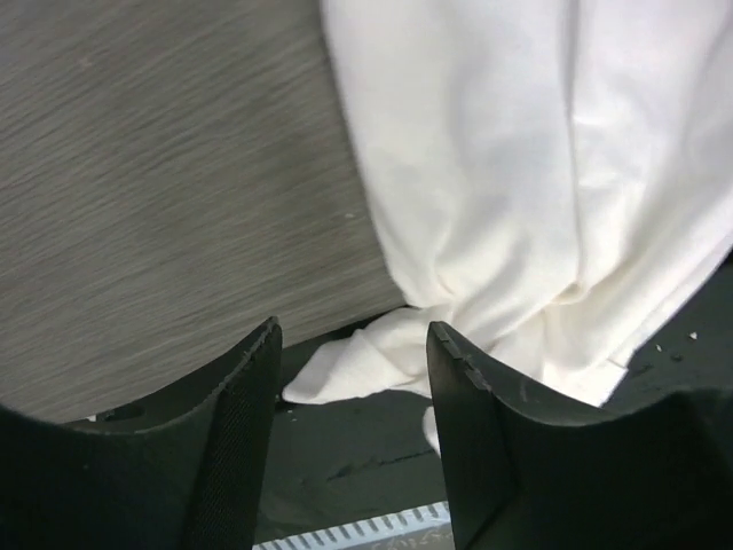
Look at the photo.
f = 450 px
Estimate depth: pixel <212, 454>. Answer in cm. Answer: Maybe 8 cm.
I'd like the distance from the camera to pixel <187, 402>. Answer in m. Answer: Somewhere near 0.08 m.
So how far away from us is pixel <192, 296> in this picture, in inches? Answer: It's roughly 10 in from the lens.
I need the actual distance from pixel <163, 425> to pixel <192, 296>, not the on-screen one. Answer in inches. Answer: About 8 in, straight-line.
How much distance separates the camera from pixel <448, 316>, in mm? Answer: It's about 240 mm away.
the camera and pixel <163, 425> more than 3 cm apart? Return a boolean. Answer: true
